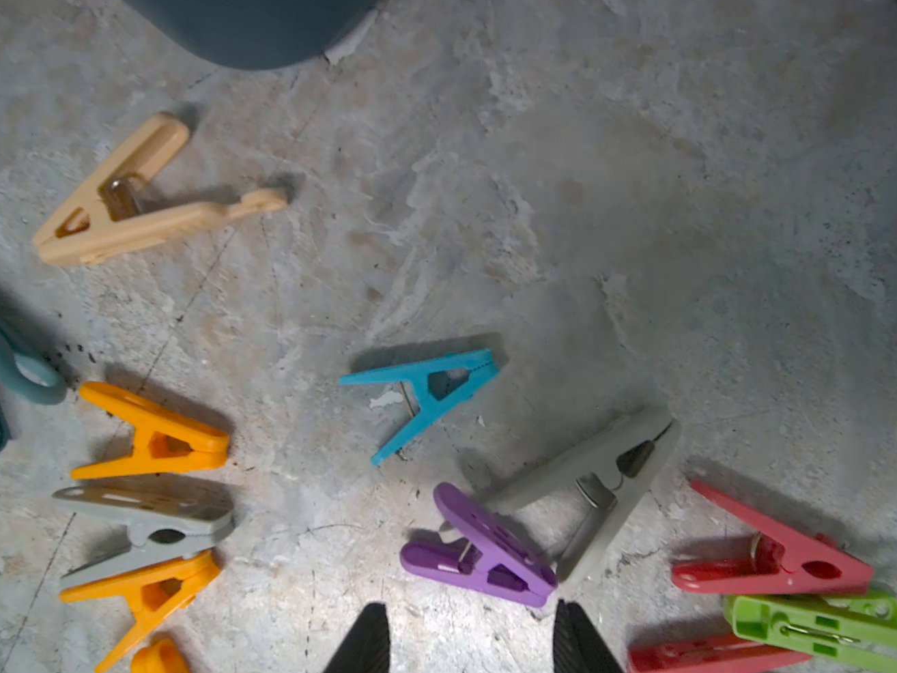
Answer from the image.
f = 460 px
Projected onto the approach axis, the distance from the fingertips to the grey peg seen at x=171, y=530 comes to 0.047 meters.
The purple peg seen at x=485, y=564 is at a depth of 0.140 meters.
For the fingers to line up with the grey peg seen at x=171, y=530, the hand should shift 0.093 meters left.
The side offset from the fingertips to the purple peg seen at x=485, y=564 works out to 0.008 meters right.
